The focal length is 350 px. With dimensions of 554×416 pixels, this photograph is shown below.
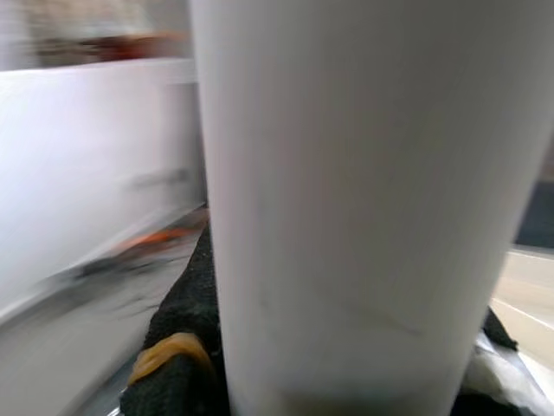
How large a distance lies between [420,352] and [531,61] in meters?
0.044

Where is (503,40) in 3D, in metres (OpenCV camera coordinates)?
(0.029, -0.021, 0.044)

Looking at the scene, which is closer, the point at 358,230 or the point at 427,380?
the point at 358,230

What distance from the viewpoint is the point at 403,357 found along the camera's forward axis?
5.7cm

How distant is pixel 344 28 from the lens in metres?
0.046

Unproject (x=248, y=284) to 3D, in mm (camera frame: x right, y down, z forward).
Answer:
(-4, 13, 55)

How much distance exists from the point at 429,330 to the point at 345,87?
0.128ft

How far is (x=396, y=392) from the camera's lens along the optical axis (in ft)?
0.209

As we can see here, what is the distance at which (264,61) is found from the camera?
1.94 inches

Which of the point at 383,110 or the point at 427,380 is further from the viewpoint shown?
the point at 427,380

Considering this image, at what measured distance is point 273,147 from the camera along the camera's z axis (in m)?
0.041

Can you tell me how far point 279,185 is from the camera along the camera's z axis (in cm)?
4.2

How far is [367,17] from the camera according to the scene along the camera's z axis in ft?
0.162

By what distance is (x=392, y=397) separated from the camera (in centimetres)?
6.5

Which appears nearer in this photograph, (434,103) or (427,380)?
(434,103)

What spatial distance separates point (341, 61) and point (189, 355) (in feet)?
0.175

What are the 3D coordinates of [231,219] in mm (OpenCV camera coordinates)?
(-7, 2, 53)

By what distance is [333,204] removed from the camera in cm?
4.0

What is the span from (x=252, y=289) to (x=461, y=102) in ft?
0.127
